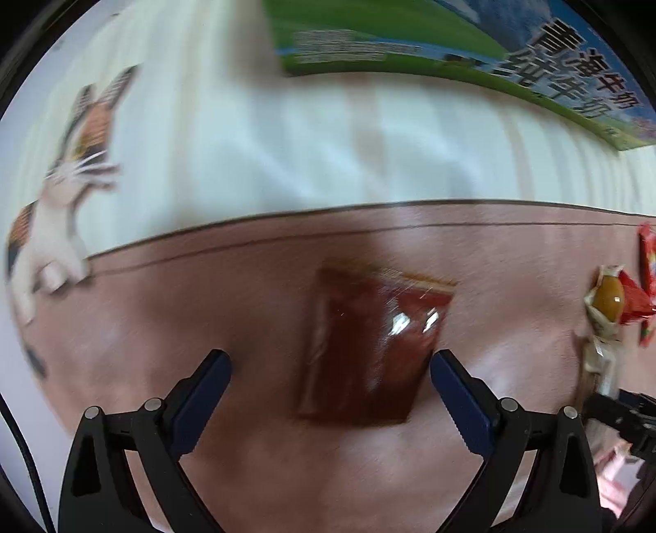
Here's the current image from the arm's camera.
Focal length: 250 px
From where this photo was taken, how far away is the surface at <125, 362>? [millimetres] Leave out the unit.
109
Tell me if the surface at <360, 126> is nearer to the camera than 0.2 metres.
Yes.
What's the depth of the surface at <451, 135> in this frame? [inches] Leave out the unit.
4
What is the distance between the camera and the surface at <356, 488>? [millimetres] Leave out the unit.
121
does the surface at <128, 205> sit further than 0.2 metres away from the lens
No.
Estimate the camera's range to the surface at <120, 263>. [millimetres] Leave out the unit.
103
